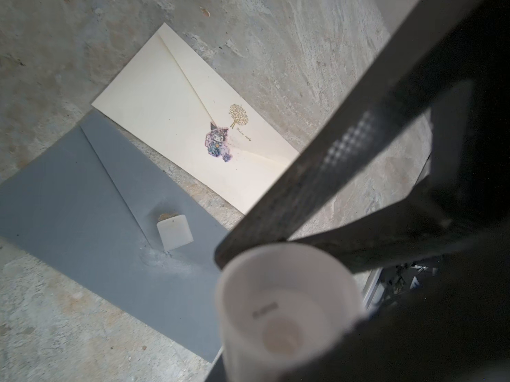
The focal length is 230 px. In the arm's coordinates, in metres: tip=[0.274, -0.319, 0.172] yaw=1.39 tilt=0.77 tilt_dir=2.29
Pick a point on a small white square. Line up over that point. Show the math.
Small white square: at (174, 234)
Spot straight below the gripper: (188, 288)
Error right in the image ≈ -0.015 m
Error up in the image ≈ 0.049 m
Image right, in the arm's axes = (cos(yaw), sin(yaw)) = (cos(1.39), sin(1.39)) = (0.180, 0.984)
Image up, in the arm's axes = (-sin(yaw), cos(yaw)) = (-0.984, 0.180)
Move = error right · image right + error up · image up = -0.015 · (0.180, 0.984) + 0.049 · (-0.984, 0.180) = (-0.051, -0.006) m
Goal = tip + move = (0.274, -0.319) + (-0.051, -0.006) = (0.223, -0.325) m
Distance to move = √((-0.051)² + (-0.006)²) = 0.051 m
Lined up before moving (within 0.02 m)? 0.051 ≥ 0.02, so no
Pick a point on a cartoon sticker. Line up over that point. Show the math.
Cartoon sticker: at (218, 141)
Spot straight below the gripper: (188, 288)
Error right in the image ≈ 0.025 m
Error up in the image ≈ 0.145 m
Image right, in the arm's axes = (cos(yaw), sin(yaw)) = (cos(1.39), sin(1.39)) = (0.180, 0.984)
Image up, in the arm's axes = (-sin(yaw), cos(yaw)) = (-0.984, 0.180)
Move = error right · image right + error up · image up = 0.025 · (0.180, 0.984) + 0.145 · (-0.984, 0.180) = (-0.138, 0.051) m
Goal = tip + move = (0.274, -0.319) + (-0.138, 0.051) = (0.136, -0.268) m
Distance to move = √((-0.138)² + 0.051²) = 0.147 m
Lined up before moving (within 0.02 m)? 0.147 ≥ 0.02, so no
